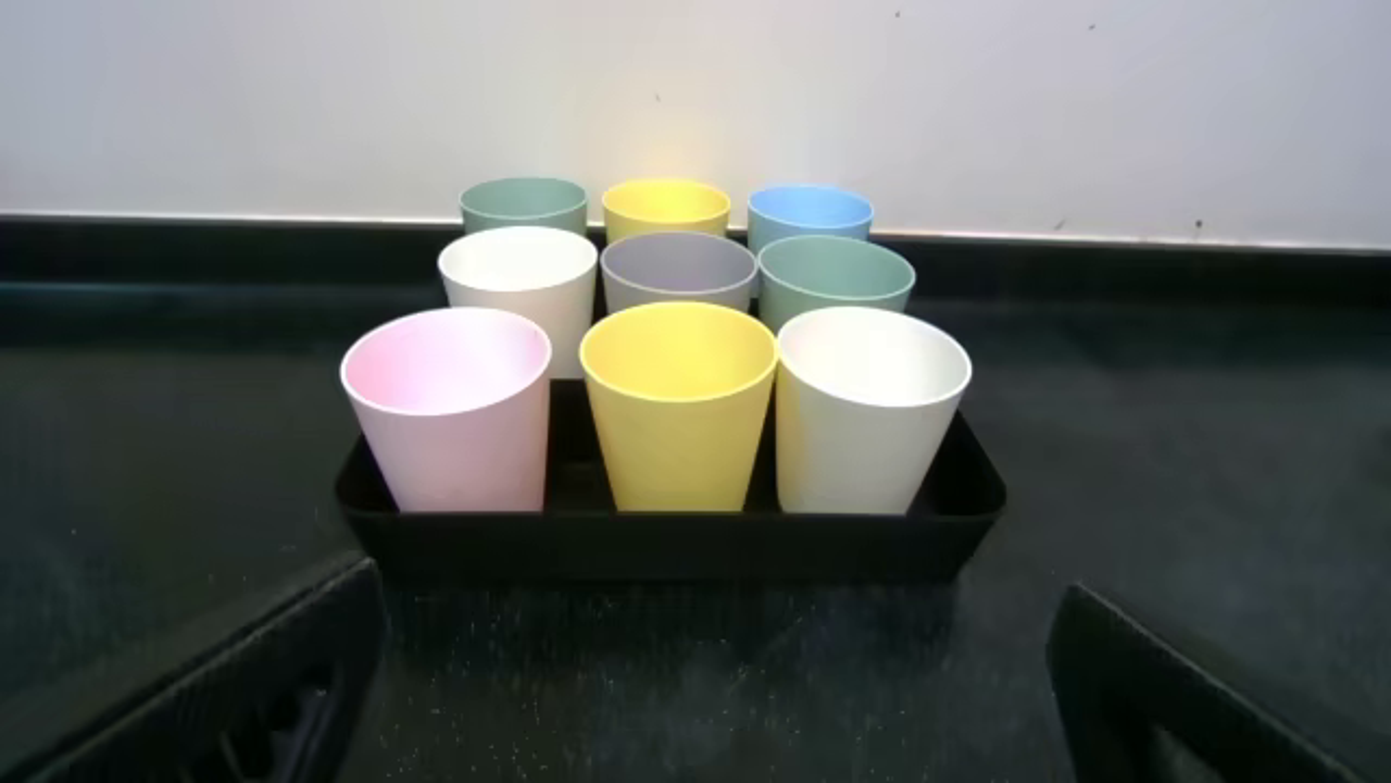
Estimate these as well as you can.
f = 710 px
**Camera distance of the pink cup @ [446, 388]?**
30.0 cm

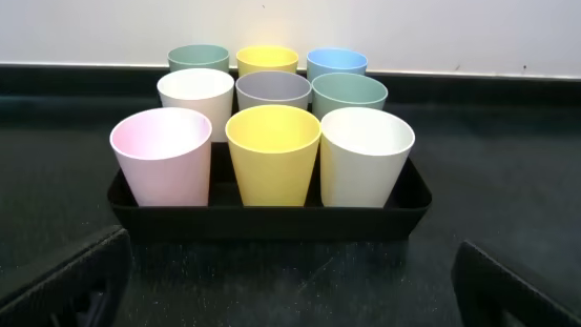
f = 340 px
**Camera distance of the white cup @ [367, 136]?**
31.1 cm

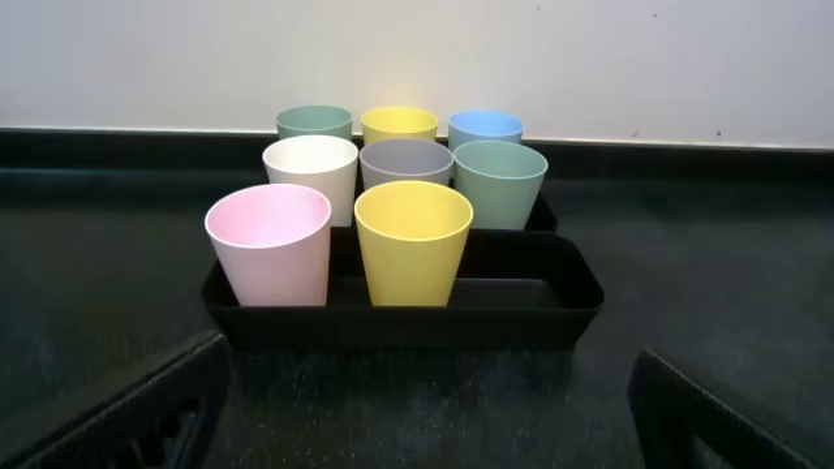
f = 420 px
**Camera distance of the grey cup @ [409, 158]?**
38.1 cm

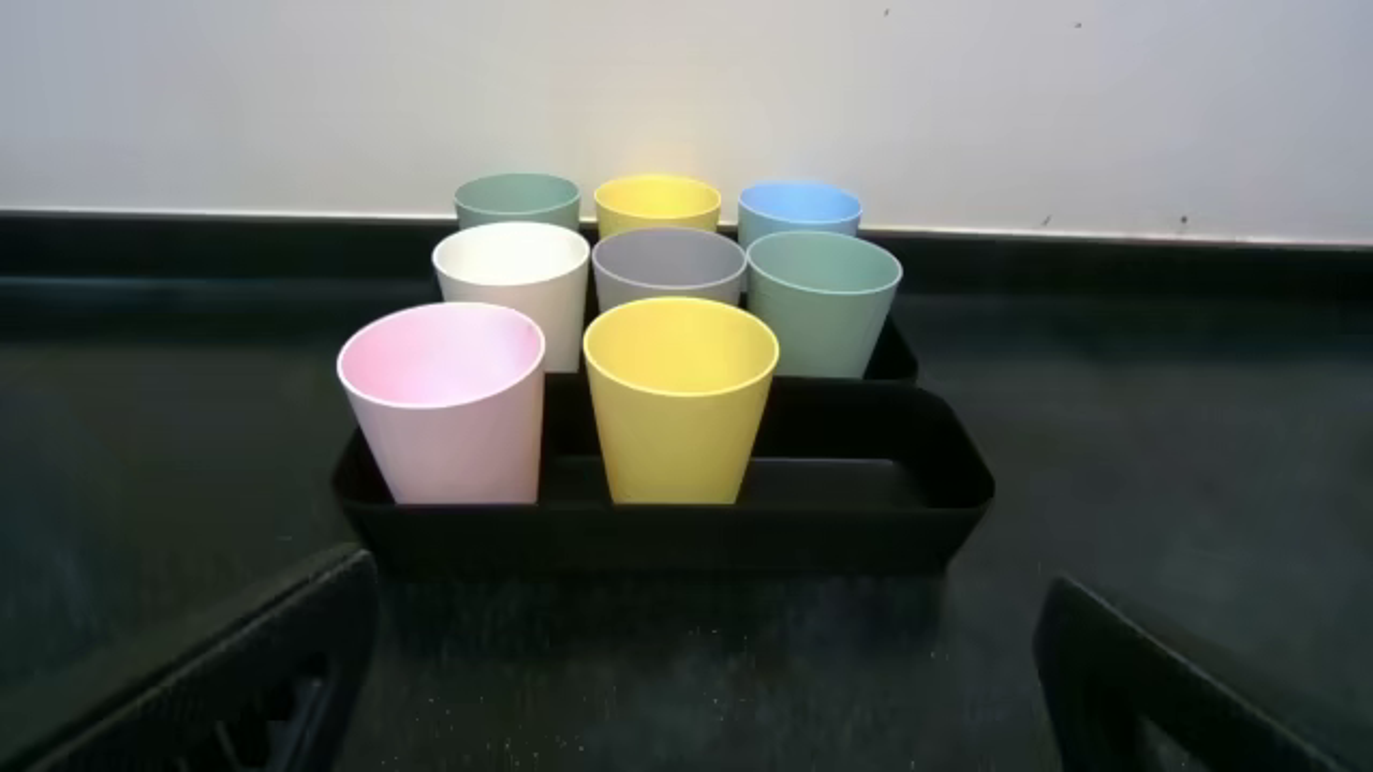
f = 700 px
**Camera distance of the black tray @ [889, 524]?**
27.6 cm

